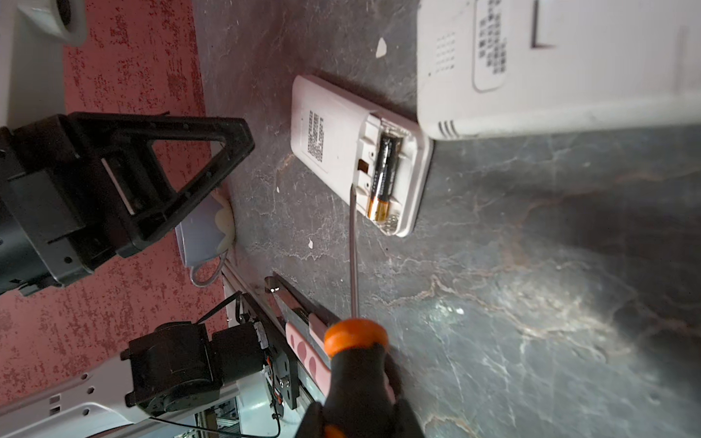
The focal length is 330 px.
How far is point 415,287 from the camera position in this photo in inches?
6.83

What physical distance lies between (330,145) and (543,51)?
0.122 meters

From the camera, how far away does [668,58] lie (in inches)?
2.73

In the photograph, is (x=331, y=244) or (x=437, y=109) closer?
(x=437, y=109)

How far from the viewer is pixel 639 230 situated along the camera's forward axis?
9.0 cm

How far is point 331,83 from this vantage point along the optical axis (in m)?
0.217

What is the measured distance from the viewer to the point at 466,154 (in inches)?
5.34

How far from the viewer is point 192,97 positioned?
629 millimetres

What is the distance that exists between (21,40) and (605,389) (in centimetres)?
27.9

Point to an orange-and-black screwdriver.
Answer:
(354, 353)

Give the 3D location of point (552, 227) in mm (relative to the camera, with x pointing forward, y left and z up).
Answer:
(110, -68, -3)

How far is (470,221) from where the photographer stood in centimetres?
13.8

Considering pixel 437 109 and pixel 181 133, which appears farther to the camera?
pixel 181 133

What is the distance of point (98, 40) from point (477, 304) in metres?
0.691

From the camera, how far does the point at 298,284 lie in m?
0.319

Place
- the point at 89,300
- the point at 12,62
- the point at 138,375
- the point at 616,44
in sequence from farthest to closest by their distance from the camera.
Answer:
the point at 89,300, the point at 138,375, the point at 12,62, the point at 616,44

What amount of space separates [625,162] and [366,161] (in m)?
0.107

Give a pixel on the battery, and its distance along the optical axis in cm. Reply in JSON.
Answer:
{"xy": [384, 177], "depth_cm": 16.6}

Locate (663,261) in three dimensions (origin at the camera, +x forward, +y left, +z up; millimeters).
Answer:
(86, -83, -11)
